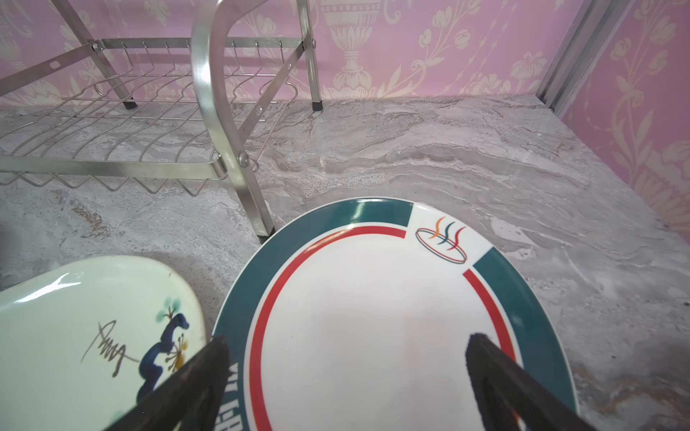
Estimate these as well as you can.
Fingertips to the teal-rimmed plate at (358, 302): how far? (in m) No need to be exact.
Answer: Approx. 0.09 meters
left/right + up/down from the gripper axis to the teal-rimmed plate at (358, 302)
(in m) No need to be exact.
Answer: Right by 0.01 meters / down by 0.05 meters
